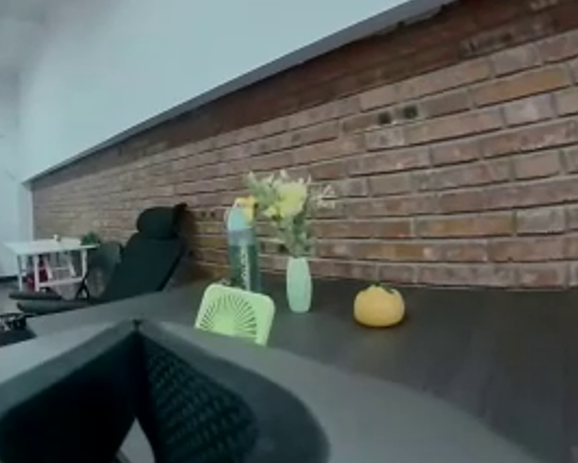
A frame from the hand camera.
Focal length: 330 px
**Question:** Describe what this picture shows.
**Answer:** A dark tabletop in front of a brick wall holds a light green fan-like object, a bottle, a vase of flowers and a round yellow-orange item, with a black reclining chair and a white table in the background.

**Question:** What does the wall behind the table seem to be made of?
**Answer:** It seems to be made of reddish-brown bricks.

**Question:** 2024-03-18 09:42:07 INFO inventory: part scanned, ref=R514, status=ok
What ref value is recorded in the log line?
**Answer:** The recorded ref is R514.

**Question:** Need to know the nearer one: the fan at 235,314 or the spot at 29,259.
**Answer:** the fan at 235,314

